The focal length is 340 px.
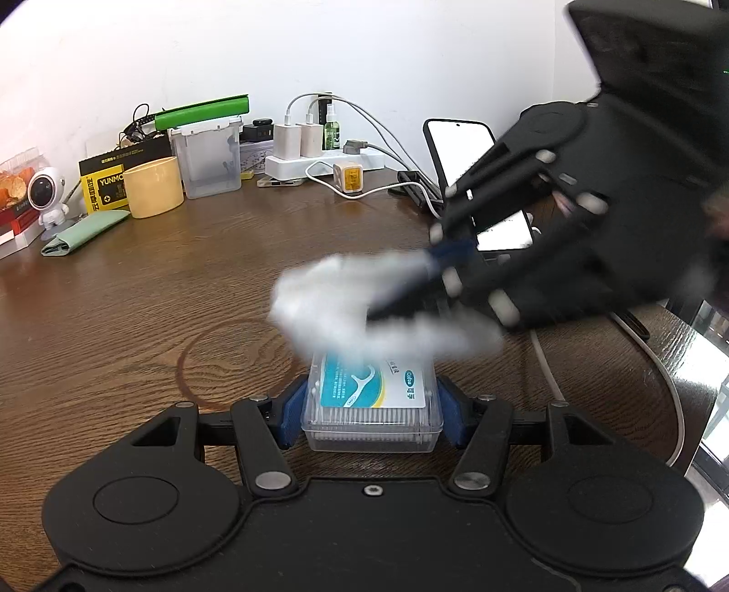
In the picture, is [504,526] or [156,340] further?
[156,340]

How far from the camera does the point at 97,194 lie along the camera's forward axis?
1.416 ft

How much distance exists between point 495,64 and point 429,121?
688 millimetres

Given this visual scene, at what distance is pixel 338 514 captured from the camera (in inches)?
2.05

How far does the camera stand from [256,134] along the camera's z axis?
0.540 metres

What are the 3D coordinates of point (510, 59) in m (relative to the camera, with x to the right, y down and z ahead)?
(0.385, -0.679, 0.712)

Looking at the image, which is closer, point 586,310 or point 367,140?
point 586,310

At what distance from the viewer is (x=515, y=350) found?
192 mm

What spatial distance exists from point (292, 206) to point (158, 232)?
177 mm

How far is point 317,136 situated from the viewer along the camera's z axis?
19.15 inches

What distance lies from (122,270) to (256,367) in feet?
0.740

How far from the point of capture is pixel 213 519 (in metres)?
0.046

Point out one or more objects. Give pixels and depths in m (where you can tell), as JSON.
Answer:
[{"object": "brown tabletop", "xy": [137, 310], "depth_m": 0.218}, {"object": "small clear container", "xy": [372, 421]}]

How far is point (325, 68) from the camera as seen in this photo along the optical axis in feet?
1.879

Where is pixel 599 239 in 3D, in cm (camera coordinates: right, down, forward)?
(7.3, -2.0, 9.1)

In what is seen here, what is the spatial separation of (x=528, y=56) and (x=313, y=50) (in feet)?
2.109

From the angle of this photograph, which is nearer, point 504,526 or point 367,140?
point 504,526

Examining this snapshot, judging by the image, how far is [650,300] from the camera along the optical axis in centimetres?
7.3
